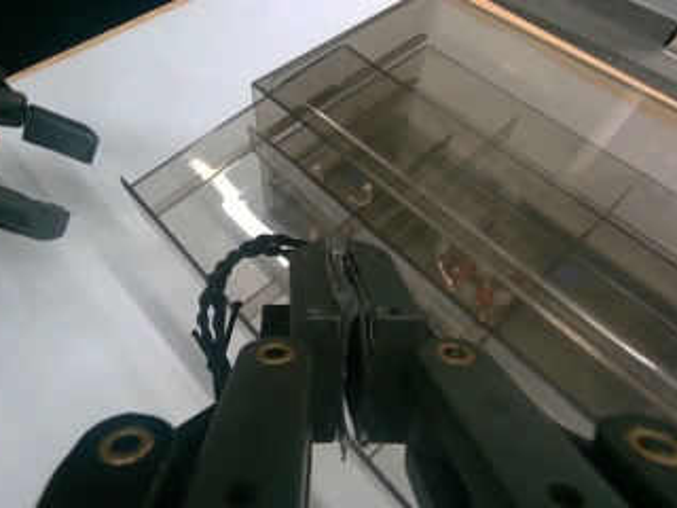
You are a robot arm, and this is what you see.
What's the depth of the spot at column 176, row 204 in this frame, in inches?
Somewhere near 8.6 in.

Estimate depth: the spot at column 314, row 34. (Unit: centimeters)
Somewhere near 40.2 cm.

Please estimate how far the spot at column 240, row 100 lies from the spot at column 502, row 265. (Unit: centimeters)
~26.2 cm

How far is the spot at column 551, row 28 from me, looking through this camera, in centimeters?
About 148.2 cm from the camera.

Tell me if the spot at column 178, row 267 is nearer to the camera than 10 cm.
no

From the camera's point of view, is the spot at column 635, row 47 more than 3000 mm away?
no

